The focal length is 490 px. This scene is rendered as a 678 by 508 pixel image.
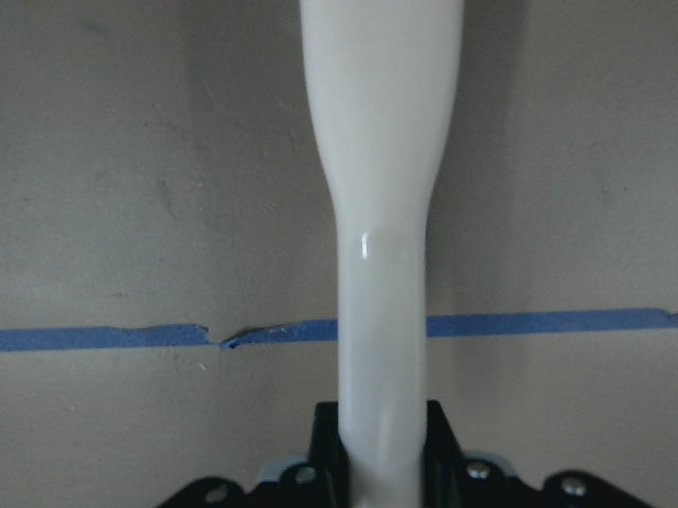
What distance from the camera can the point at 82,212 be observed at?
0.18 m

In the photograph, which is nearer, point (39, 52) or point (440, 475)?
point (440, 475)

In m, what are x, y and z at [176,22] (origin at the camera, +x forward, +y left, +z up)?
(0.160, 0.055, 0.075)

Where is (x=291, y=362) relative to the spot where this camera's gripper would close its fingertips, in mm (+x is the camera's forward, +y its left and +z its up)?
(47, 33, 13)

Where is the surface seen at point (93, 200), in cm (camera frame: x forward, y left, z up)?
(17.9, 9.2, 1.8)

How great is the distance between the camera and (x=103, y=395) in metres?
0.21

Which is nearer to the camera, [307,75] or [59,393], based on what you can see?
[307,75]

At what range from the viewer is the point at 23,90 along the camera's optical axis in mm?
165

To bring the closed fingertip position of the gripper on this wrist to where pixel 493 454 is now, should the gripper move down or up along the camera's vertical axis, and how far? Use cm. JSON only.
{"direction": "down", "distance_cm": 3.5}

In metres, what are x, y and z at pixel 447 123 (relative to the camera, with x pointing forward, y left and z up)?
(0.123, -0.026, 0.032)

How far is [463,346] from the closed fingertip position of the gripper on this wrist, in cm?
6.4

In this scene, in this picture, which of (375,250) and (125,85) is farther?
(125,85)

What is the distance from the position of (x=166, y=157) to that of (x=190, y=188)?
1.4cm

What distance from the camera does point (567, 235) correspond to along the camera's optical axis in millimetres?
191

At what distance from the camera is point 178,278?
191 mm

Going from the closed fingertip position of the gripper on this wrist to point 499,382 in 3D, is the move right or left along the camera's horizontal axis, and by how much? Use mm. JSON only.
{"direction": "right", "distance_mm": 57}

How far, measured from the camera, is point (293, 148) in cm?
17.6

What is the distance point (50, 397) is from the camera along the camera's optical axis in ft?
0.68

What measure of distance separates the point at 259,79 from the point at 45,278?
11.3 cm

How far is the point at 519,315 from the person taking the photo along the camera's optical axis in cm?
20.3

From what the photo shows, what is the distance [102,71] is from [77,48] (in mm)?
10

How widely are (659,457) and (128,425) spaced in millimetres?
247

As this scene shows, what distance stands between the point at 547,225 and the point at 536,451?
0.11 m

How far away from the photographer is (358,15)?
4.38 inches

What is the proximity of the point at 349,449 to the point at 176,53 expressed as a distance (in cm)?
13.5

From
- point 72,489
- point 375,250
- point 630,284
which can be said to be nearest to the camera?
point 375,250

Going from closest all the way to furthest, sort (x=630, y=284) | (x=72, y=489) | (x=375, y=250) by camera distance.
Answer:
1. (x=375, y=250)
2. (x=630, y=284)
3. (x=72, y=489)
